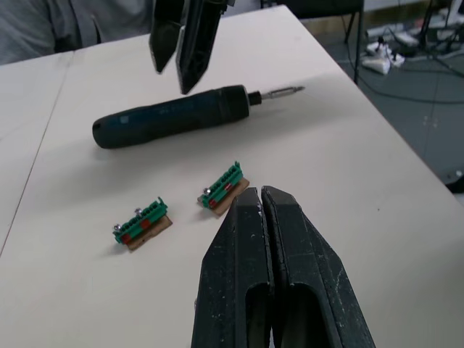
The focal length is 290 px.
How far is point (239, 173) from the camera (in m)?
0.24
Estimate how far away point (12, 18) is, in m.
0.66
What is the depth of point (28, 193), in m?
0.30
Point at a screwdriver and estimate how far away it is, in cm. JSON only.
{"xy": [213, 108], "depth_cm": 29.6}
